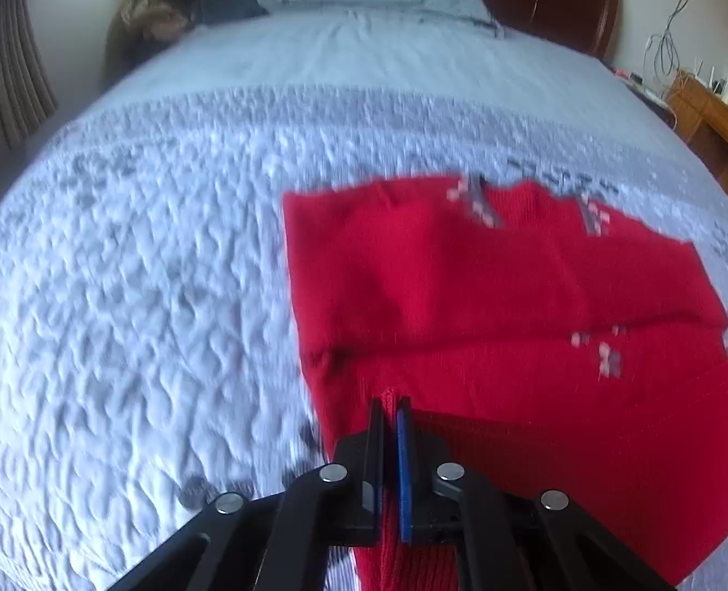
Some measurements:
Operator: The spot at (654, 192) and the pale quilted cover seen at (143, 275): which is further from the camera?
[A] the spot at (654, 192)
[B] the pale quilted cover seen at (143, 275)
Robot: A
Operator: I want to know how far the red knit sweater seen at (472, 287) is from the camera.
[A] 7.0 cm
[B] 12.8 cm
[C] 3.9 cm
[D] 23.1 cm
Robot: D
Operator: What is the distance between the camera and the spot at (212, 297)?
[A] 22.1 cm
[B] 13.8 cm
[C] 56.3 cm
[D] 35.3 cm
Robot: A
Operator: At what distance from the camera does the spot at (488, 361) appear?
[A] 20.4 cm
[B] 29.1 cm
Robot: A
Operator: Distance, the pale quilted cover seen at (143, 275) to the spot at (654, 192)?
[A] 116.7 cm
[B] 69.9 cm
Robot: B
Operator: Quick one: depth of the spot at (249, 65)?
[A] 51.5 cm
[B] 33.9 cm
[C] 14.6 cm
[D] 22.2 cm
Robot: A
